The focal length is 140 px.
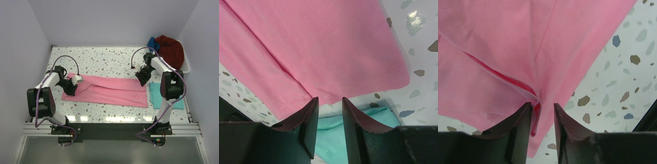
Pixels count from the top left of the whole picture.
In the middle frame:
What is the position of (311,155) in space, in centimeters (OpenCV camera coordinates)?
(-1.4, 5.1, 9.5)

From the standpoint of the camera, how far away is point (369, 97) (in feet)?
0.620

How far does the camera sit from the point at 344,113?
0.125m

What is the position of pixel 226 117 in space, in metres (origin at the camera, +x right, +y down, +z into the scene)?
(-0.257, 0.083, 0.327)

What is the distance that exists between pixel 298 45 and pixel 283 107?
0.453 feet

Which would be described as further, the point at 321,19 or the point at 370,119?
the point at 321,19

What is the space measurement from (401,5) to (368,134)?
11.9 cm

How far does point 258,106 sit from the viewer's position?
28.1 cm

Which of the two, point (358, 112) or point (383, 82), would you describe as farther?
point (383, 82)

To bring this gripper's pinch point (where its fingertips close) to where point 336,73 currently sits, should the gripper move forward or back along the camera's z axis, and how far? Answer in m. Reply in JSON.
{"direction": "forward", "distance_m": 0.028}

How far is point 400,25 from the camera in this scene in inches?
4.88

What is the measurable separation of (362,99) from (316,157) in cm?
26.0

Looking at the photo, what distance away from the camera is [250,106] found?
11.45 inches

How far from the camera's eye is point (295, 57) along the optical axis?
0.583 feet

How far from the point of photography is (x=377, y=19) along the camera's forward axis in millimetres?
126

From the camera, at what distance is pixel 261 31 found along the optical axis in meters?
0.166

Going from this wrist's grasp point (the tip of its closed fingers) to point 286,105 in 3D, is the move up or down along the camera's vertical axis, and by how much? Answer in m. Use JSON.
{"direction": "down", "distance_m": 0.021}

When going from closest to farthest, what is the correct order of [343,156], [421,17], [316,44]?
1. [421,17]
2. [316,44]
3. [343,156]

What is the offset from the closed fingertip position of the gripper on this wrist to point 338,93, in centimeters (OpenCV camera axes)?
(1.2, -0.5, 4.8)

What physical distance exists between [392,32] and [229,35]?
0.674 ft

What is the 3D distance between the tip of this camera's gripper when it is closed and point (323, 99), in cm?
6.5

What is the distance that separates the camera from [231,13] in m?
0.160

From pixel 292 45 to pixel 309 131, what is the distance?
117 mm

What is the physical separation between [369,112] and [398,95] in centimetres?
4.6

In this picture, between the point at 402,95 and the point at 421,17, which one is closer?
the point at 421,17

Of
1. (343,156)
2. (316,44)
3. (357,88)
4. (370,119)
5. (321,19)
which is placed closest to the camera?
(370,119)

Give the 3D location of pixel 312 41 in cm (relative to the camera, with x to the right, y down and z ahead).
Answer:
(-2.1, -5.0, 15.7)
